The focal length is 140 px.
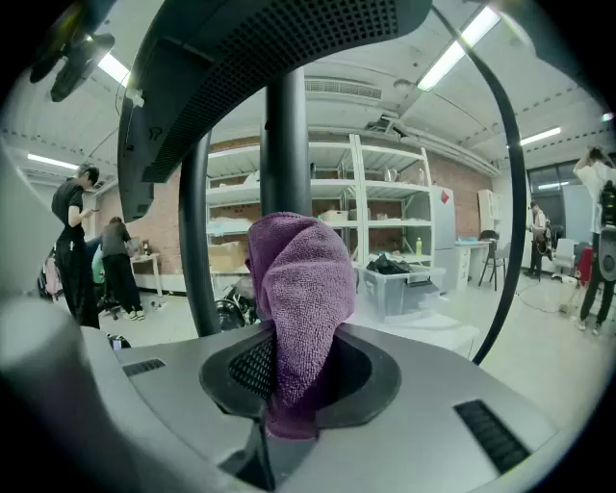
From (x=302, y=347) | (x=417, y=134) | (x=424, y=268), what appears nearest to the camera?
(x=302, y=347)

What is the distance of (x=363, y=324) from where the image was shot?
771 mm

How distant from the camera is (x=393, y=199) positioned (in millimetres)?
2021

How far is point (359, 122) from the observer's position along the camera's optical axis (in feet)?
5.538

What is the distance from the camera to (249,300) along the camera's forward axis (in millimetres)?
1438

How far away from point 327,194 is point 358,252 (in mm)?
856

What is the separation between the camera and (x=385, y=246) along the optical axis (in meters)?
2.066

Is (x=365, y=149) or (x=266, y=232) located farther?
(x=365, y=149)

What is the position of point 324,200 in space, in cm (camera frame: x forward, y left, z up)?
(200.9, -28.9, 68.6)

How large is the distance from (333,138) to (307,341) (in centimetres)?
264.4

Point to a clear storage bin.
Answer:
(403,284)

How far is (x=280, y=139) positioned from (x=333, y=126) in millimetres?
2483

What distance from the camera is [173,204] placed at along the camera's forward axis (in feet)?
6.428

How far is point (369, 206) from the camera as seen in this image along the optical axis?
6.687ft

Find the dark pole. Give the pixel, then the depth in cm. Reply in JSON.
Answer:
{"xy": [286, 144], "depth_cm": 12.1}

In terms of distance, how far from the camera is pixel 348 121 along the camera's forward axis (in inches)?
66.43

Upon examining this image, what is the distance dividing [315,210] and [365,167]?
0.969 m

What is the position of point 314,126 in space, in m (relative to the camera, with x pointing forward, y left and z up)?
(1.798, -0.144, 1.825)
